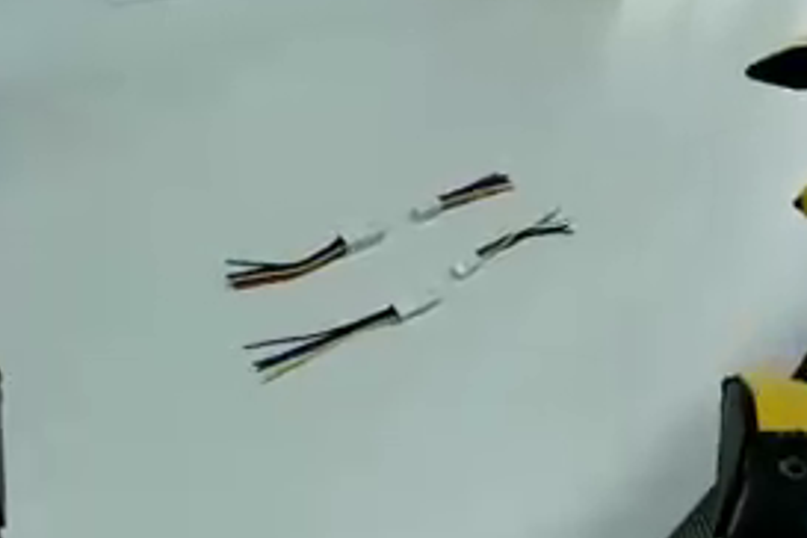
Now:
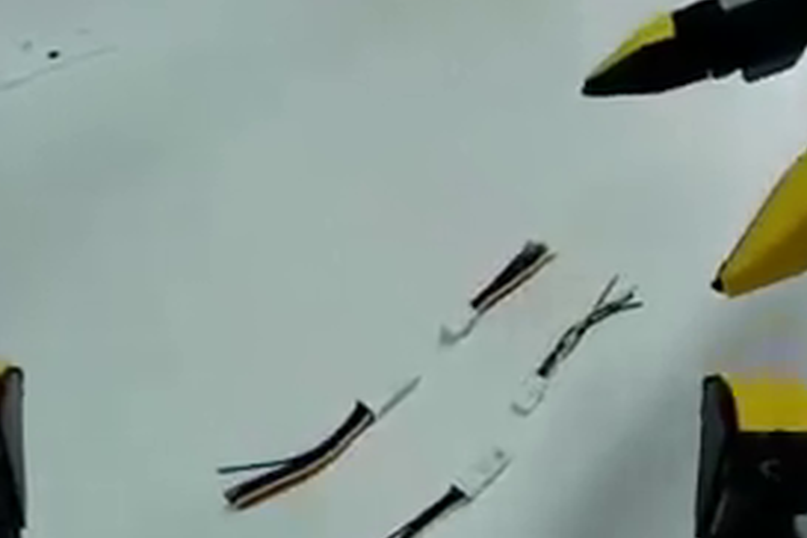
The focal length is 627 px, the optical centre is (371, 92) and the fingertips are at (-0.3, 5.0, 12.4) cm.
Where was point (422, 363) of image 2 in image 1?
[391, 223]
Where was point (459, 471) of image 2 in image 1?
[399, 298]
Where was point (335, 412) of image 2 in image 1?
[319, 241]
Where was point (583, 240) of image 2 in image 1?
[540, 178]
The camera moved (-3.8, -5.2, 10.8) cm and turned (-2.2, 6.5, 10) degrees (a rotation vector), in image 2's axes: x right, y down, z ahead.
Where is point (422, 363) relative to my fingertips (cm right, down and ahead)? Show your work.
Match in image 1: (391, 223)
Lens distortion: too large to triangulate
Depth by eye ≈ 25.1 cm
Right of the camera ≈ 2.2 cm
Down from the camera ≈ 11.6 cm
From the fingertips = (right, down, depth) − fingertips = (2.2, 11.6, 25.1) − (-0.3, 5.0, 12.4) = (2.5, 6.6, 12.7) cm
Between the fingers? no
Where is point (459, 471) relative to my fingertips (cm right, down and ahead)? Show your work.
Match in image 1: (399, 298)
Lens distortion: too large to triangulate
Depth by eye ≈ 20.8 cm
Right of the camera ≈ 3.4 cm
Down from the camera ≈ 14.6 cm
From the fingertips = (right, down, depth) − fingertips = (3.4, 14.6, 20.8) − (-0.3, 5.0, 12.4) = (3.7, 9.6, 8.4) cm
Between the fingers? no
